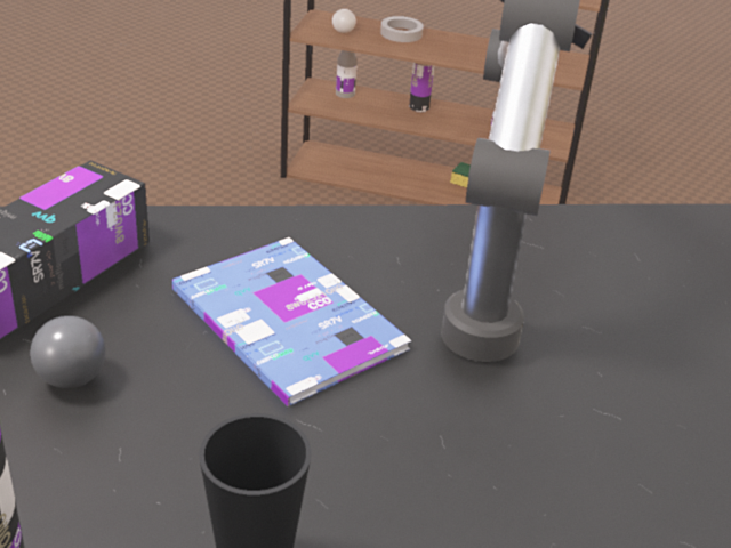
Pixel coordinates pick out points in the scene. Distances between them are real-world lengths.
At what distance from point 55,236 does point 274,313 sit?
0.197 meters

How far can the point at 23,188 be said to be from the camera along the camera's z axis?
98.47 inches

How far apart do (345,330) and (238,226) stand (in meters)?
0.201

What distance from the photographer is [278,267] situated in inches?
36.82

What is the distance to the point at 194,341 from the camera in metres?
0.857

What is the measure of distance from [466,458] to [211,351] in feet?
0.773

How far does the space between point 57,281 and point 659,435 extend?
524mm

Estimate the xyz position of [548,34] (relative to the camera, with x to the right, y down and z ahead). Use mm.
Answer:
(143, -187, 780)

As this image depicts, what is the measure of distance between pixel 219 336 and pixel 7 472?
289 millimetres

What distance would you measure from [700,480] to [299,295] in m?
0.372

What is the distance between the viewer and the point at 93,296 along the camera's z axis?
2.948 ft

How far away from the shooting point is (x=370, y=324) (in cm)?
87.6

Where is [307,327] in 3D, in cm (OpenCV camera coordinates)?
(-5.0, 4.6, 86.7)

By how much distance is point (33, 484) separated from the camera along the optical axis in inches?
28.31

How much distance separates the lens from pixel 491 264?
0.813 metres

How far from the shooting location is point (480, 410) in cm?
81.2

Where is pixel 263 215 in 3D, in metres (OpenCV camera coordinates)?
(-0.104, -0.060, 1.025)

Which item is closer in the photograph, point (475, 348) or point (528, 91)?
point (528, 91)

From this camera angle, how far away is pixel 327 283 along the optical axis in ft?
3.019
